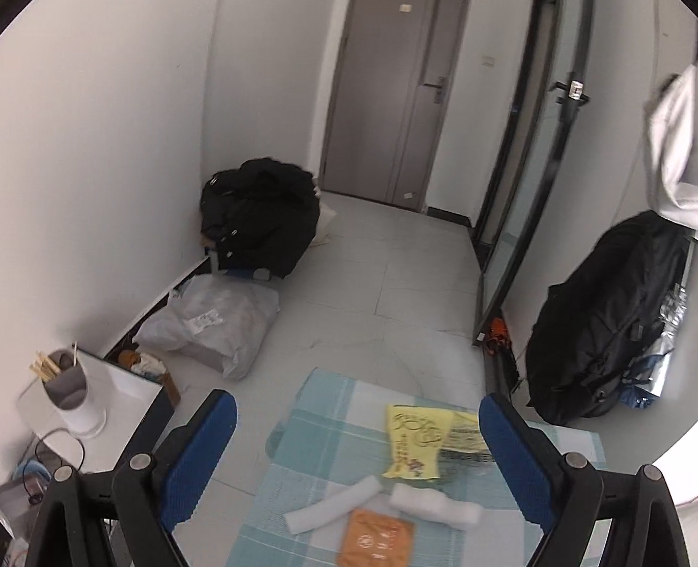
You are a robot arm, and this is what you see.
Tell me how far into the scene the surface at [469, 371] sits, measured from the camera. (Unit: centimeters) 100.2 cm
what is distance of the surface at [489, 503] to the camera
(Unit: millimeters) 247 mm
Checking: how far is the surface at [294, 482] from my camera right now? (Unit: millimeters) 252 mm
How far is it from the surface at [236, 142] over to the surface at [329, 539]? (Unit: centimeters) 140.5 cm
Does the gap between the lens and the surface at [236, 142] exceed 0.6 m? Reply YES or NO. YES
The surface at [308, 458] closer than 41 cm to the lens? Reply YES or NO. YES
